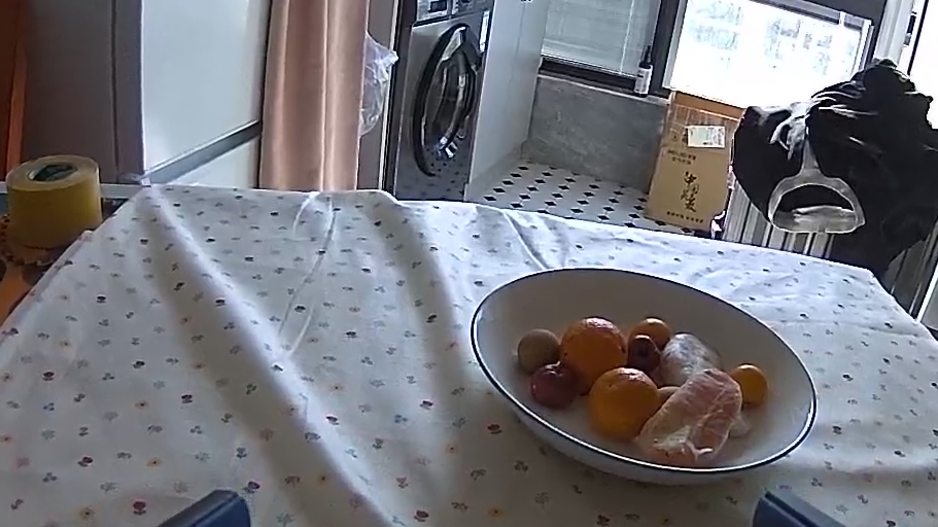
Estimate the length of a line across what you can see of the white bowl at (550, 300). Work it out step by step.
True size ≈ 20.2 cm
Edges: (473, 321), (807, 433)
Apparent size = √((807 − 473)² + (433 − 321)²) = 352 px
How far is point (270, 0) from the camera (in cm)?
120.7
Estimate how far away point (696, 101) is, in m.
2.644
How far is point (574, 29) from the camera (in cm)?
293.3
